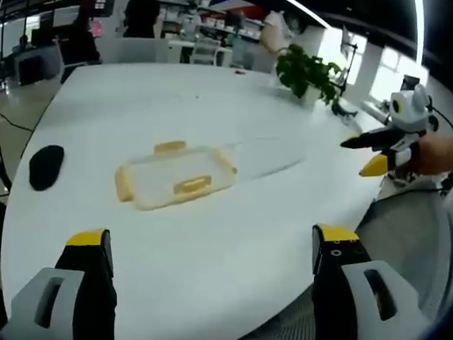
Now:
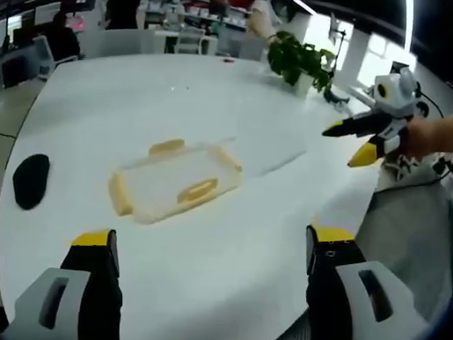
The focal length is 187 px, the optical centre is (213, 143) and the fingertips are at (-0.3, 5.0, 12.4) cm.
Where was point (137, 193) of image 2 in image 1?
[139, 184]
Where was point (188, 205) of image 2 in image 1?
[184, 197]
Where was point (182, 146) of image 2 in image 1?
[184, 147]
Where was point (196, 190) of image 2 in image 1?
[190, 184]
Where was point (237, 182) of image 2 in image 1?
[232, 182]
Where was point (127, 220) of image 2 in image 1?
[127, 206]
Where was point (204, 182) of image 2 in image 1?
[198, 178]
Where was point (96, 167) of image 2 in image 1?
[105, 160]
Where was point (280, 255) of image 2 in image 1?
[276, 257]
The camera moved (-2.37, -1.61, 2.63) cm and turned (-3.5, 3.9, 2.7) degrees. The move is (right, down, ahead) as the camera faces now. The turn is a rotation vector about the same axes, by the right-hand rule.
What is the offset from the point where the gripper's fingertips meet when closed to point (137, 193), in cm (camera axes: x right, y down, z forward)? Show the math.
Same point in image 1: (139, 184)
Lens distortion: small
Corrected for the turn = (139, 184) rotated by (3.5, -3.9, -2.7) degrees = (127, 177)
Disparity in y = 177 - 193 = -16 px
Pixels from centre = 177 - 143 = 34 px
Depth = (focal length · move down - pixels from centre · move ahead) / disparity = (187 · (-1.61) - 34 · 2.63) / (-16) = (-301.07 - 89.42) / (-16) = -390.49 / (-16) = 24.4 cm
Right of the camera ≈ -10.8 cm
Down from the camera ≈ 7.1 cm
Offset = (right, down, depth) - fingertips = (-10.8, 7.1, 24.4) - (-0.3, 5.0, 12.4) = (-10.5, 2.1, 12.0) cm
Between the fingers? no
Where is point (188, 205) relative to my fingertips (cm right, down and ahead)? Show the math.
Same point in image 1: (184, 197)
Lens distortion: small
Corrected for the turn = (184, 197) rotated by (3.5, -3.9, -2.7) degrees = (174, 187)
Disparity in y = 187 - 205 = -18 px
Pixels from centre = 187 - 143 = 44 px
Depth = (focal length · move down - pixels from centre · move ahead) / disparity = (187 · (-1.61) - 44 · 2.63) / (-18) = (-301.07 - 115.72) / (-18) = -416.79 / (-18) = 23.2 cm
Right of the camera ≈ -3.2 cm
Down from the camera ≈ 8.0 cm
Offset = (right, down, depth) - fingertips = (-3.2, 8.0, 23.2) - (-0.3, 5.0, 12.4) = (-2.9, 3.0, 10.8) cm
Between the fingers? no
